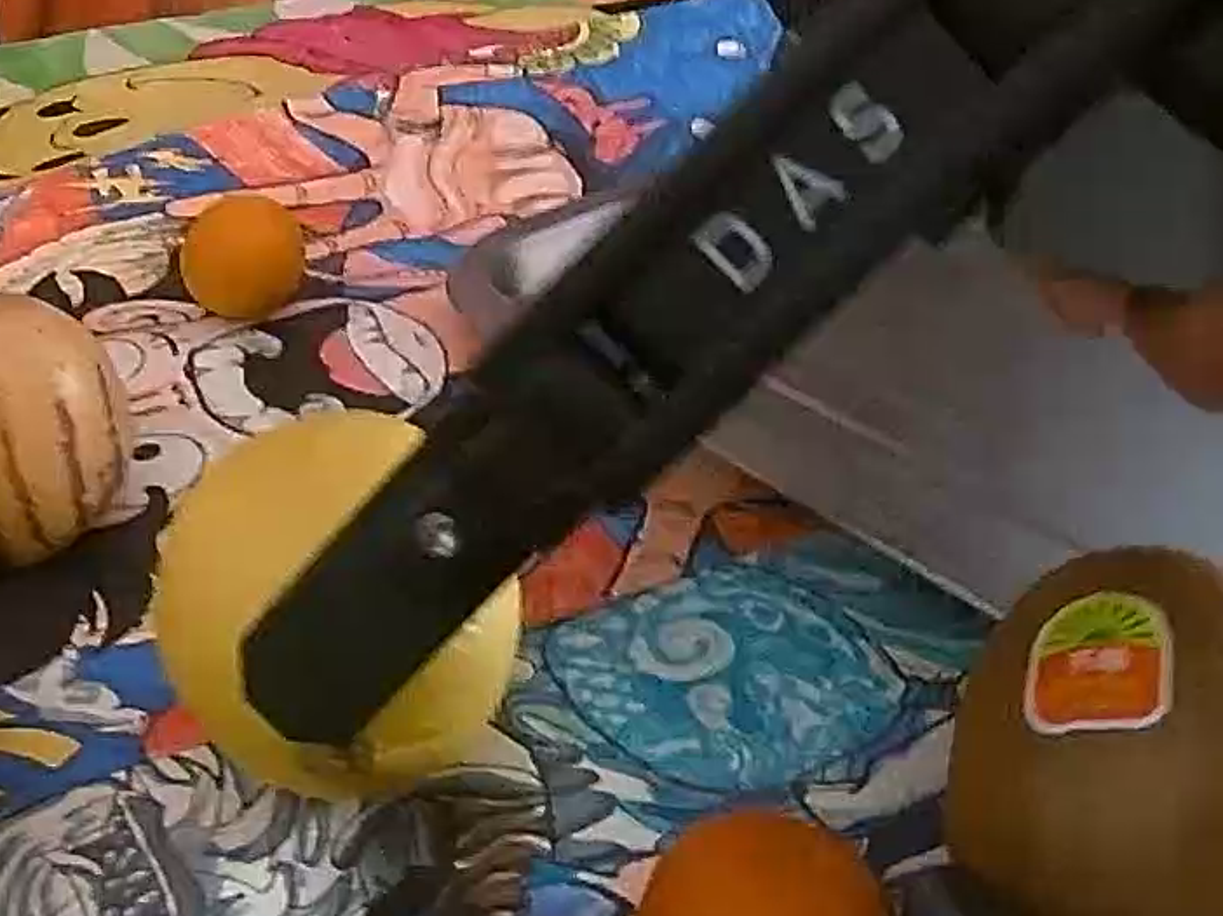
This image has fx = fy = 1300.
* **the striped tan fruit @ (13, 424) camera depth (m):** 0.217
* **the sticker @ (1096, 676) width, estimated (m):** 0.017
